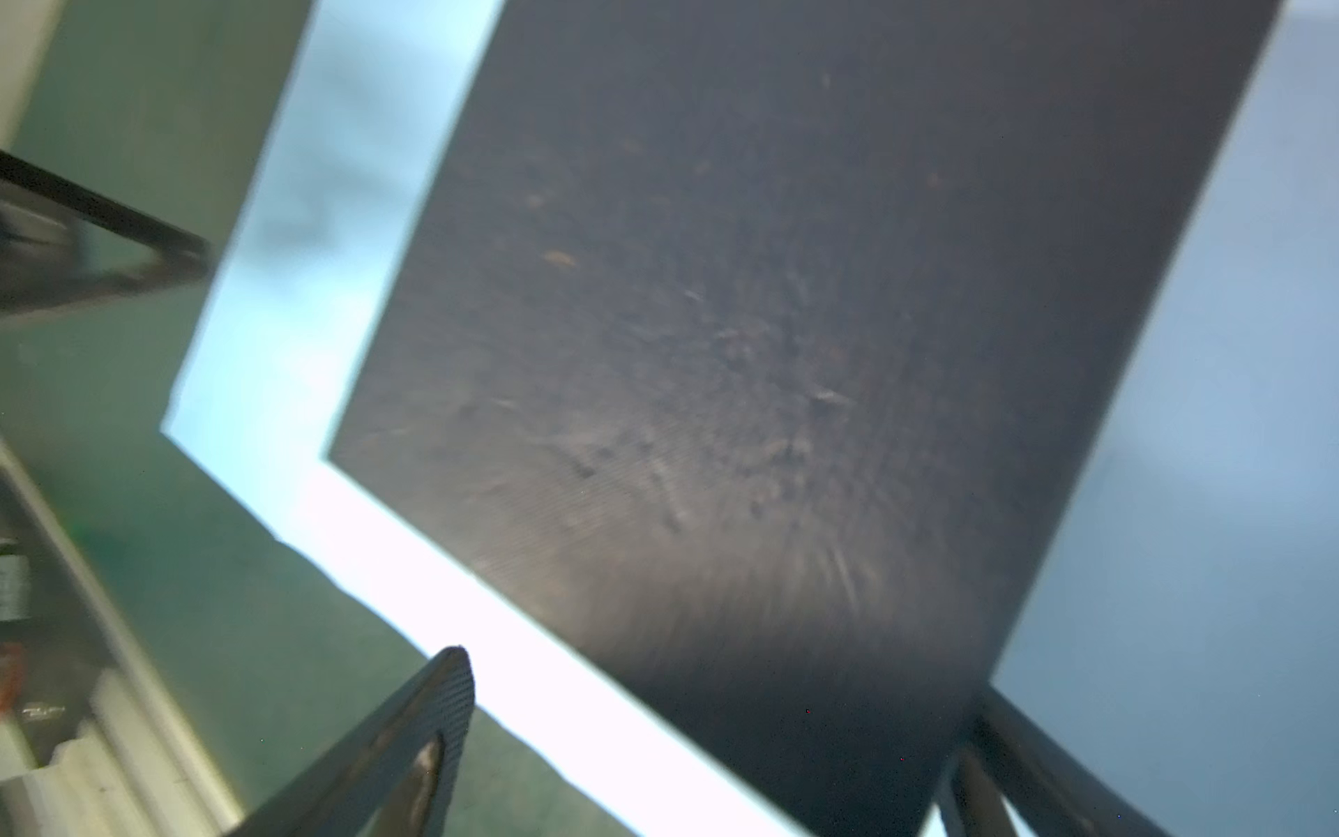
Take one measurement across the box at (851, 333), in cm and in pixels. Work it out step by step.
Real size: about 13.7 cm
Opposite edges: (443, 158), (1092, 437)
Size in the image = sqrt((1092 - 443)^2 + (437 - 158)^2) = 706 px
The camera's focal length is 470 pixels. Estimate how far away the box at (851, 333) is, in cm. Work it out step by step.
Distance = focal length * real size / size in the image = 470 * 13.7 / 706 = 9.1 cm
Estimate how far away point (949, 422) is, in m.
0.073
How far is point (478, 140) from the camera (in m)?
0.109
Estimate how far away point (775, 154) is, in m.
0.086
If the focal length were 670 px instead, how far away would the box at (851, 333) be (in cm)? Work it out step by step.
Distance = focal length * real size / size in the image = 670 * 13.7 / 706 = 13.0 cm
